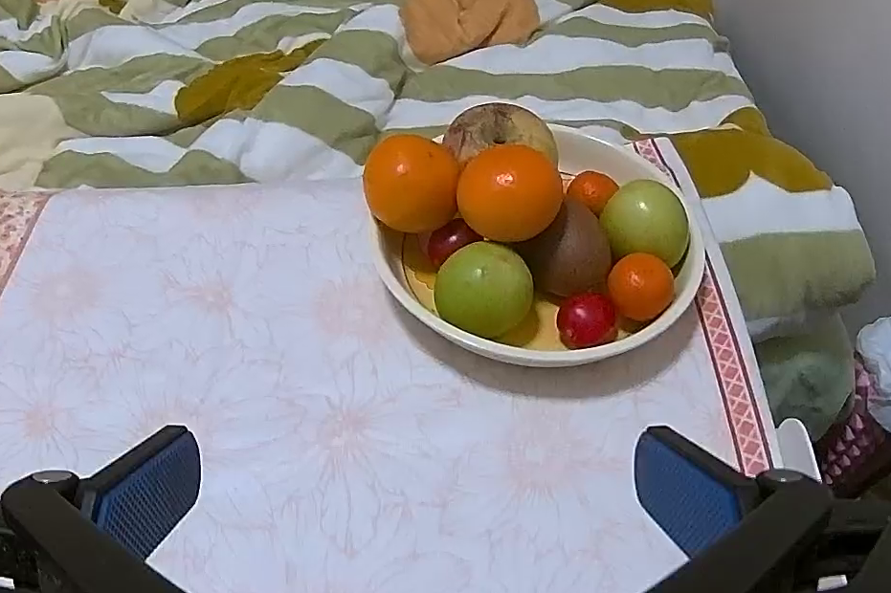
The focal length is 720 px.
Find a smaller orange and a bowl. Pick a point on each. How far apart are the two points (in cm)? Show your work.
Smaller orange: pixel (638, 283), depth ≈ 37.3 cm
Bowl: pixel (404, 270), depth ≈ 41.8 cm
Offset across the image ≈ 12.7 cm
Depth offset = 41.8 − 37.3 = 4.5 cm
Distance = √(offset across the image² + depth offset²) = √(12.7² + 4.5²) = 13.5 cm
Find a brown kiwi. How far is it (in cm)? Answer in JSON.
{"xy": [569, 261], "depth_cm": 38.8}
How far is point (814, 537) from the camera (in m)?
0.075
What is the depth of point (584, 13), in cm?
102.6
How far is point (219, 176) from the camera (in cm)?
72.9
